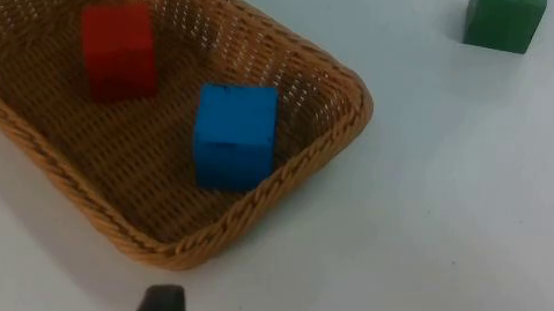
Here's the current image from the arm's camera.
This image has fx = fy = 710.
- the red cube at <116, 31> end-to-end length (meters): 0.07
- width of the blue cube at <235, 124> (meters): 0.05
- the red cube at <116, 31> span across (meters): 0.05
